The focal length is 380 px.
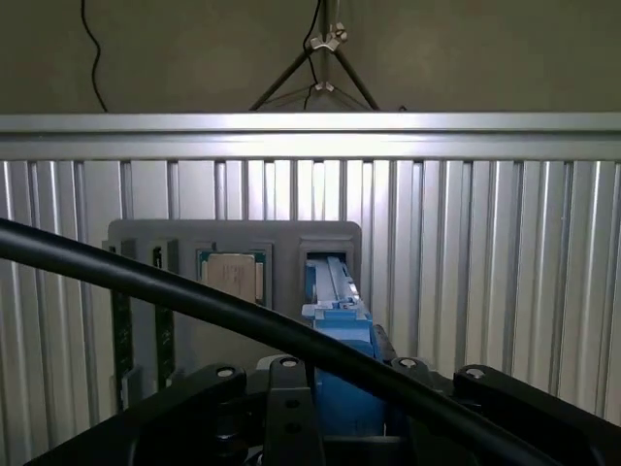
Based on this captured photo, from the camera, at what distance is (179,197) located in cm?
31.2

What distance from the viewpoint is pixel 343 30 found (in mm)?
741

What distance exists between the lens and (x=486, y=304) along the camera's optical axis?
12.44 inches

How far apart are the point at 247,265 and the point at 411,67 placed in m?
1.073

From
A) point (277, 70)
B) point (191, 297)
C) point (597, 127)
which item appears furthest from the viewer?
point (277, 70)

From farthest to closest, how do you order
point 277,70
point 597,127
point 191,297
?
point 277,70, point 597,127, point 191,297

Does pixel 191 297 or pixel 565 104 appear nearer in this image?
pixel 191 297

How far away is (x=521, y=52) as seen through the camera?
3.767ft

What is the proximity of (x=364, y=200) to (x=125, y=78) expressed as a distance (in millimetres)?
1125

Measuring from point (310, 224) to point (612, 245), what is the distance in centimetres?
24.9

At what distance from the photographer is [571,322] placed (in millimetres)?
316

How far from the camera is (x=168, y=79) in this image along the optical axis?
45.10 inches

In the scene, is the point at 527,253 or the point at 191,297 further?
the point at 527,253

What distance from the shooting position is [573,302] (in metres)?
0.314

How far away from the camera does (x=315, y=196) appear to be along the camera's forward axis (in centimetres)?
31.1

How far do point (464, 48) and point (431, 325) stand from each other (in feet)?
3.662

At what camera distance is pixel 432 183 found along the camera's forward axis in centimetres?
30.8

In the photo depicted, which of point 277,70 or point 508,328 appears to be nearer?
point 508,328

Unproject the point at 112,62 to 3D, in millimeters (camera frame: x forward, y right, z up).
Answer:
(1145, -600, 529)

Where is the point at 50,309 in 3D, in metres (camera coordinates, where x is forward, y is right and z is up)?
(0.327, -0.224, -0.062)

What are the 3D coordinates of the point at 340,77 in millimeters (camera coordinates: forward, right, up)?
(1037, 81, 436)

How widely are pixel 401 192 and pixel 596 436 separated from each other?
9.67 inches

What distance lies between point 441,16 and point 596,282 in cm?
110.2
